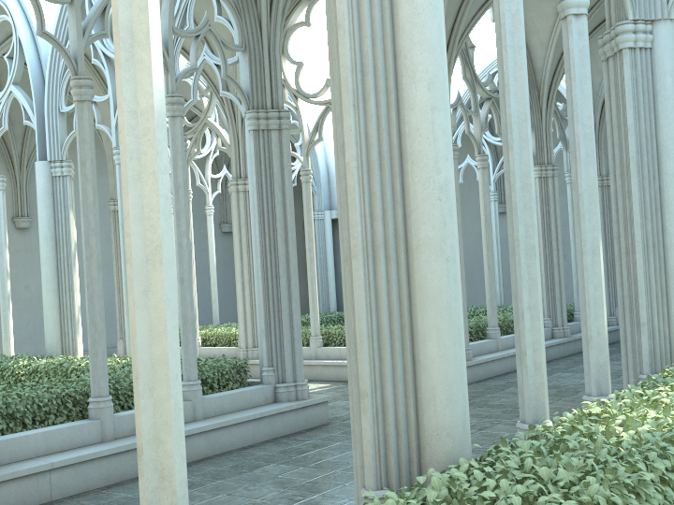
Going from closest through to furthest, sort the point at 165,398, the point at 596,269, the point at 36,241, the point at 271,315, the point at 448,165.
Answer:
the point at 165,398
the point at 448,165
the point at 596,269
the point at 271,315
the point at 36,241

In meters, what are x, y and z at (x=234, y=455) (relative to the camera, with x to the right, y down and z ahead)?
(-1.12, 2.22, 8.94)

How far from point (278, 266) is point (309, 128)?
609 inches

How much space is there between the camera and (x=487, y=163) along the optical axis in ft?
52.0

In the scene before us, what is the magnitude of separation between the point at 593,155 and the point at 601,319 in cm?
129

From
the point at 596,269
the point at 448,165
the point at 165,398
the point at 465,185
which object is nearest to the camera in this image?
the point at 165,398

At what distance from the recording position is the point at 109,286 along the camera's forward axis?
24.1 m

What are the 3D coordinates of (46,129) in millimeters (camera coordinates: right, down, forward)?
(-4700, -1992, 13254)

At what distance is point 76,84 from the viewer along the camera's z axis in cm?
833

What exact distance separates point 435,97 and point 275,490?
444 cm

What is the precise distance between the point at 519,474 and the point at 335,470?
174 inches

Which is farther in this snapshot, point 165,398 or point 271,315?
point 271,315

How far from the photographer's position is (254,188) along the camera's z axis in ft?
34.5

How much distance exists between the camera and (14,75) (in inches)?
549

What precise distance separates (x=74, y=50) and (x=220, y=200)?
1984 cm

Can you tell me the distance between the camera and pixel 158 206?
2907 mm

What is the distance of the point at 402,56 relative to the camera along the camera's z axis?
412 centimetres

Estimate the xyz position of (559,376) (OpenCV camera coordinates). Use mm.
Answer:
(3777, 2116, 14304)

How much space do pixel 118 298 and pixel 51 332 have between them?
6066 mm

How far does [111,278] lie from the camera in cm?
2422

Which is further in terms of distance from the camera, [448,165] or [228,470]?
[228,470]

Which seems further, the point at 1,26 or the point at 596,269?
the point at 1,26

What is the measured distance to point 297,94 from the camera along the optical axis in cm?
1635
